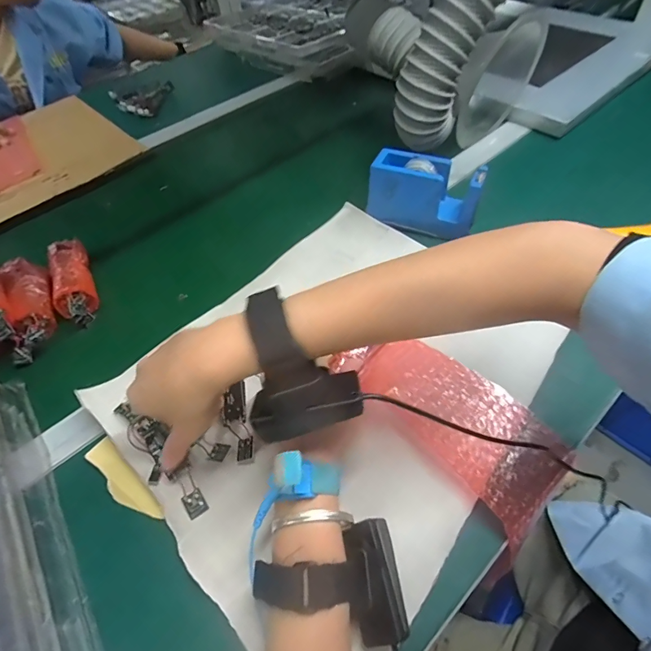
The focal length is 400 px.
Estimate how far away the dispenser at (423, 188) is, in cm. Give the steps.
Endpoints: (368, 185), (477, 205)
True size: about 13.7 cm
Size in the image = sqrt((477 - 368)^2 + (205 - 185)^2) = 111 px
Depth = focal length * true size / size in the image = 400 * 13.7 / 111 = 49.4 cm
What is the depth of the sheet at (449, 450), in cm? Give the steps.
Endpoints: (337, 354), (524, 538)
True size: about 22.7 cm
Size in the image = sqrt((524 - 337)^2 + (538 - 354)^2) = 262 px
Depth = focal length * true size / size in the image = 400 * 22.7 / 262 = 34.7 cm
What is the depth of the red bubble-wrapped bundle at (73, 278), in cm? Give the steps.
Endpoints: (62, 240), (83, 327)
True size: about 10.6 cm
Size in the image = sqrt((83 - 62)^2 + (327 - 240)^2) = 89 px
Depth = focal length * true size / size in the image = 400 * 10.6 / 89 = 47.6 cm
